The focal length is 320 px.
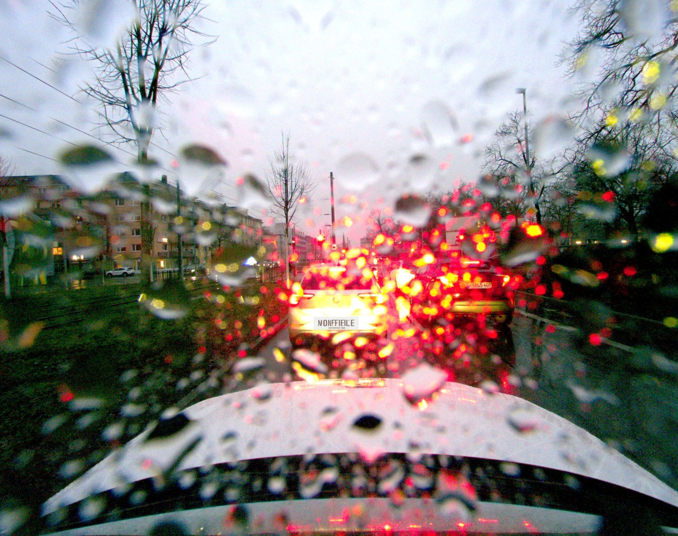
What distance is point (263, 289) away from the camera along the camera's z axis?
15.8m

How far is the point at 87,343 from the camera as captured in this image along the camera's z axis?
636 cm

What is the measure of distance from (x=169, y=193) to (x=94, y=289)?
177 feet

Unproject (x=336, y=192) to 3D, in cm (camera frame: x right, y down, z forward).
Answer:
(-10, -732, 3128)

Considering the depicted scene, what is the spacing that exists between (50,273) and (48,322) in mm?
37284

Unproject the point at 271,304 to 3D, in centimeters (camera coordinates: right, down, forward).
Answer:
(-197, 106, 972)

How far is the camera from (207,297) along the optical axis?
13.4 m

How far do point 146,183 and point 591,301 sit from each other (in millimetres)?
11345

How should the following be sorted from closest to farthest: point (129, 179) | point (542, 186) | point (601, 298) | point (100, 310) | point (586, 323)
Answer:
point (129, 179)
point (586, 323)
point (601, 298)
point (100, 310)
point (542, 186)

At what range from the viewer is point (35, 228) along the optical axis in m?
35.8

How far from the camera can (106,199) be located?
198ft

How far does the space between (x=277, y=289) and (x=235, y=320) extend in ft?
25.8

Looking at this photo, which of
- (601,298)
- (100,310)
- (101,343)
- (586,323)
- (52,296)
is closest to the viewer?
(101,343)

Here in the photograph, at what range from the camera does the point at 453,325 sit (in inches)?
261

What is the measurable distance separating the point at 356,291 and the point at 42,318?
1019cm

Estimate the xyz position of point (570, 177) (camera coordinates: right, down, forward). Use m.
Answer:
(9.58, -3.70, 12.75)

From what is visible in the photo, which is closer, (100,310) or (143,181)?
(143,181)

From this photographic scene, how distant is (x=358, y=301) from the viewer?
5281 mm

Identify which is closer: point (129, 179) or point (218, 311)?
point (129, 179)

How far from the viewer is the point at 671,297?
7.09 metres

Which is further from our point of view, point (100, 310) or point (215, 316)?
point (100, 310)

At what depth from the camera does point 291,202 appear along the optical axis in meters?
15.4

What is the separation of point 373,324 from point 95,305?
39.6 feet
